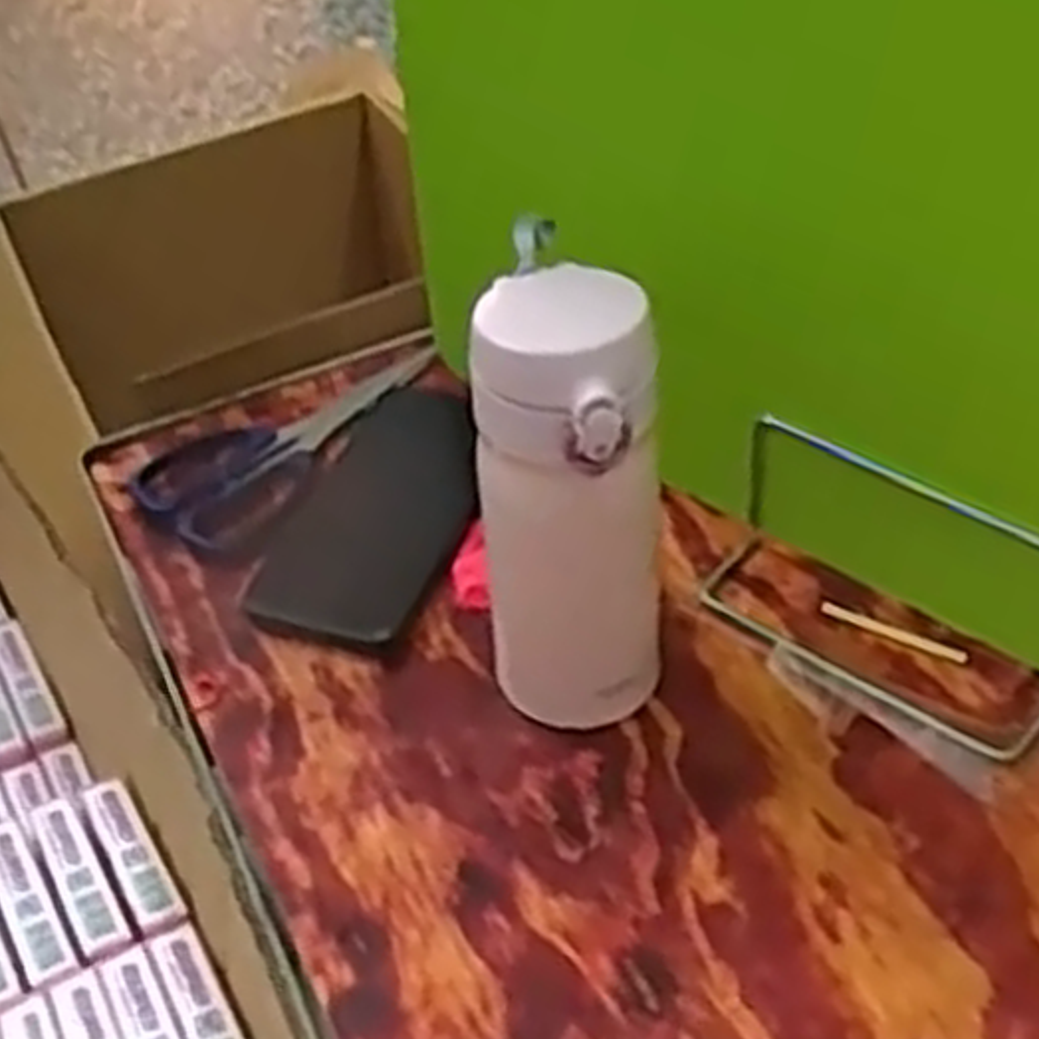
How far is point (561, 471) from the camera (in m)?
0.570
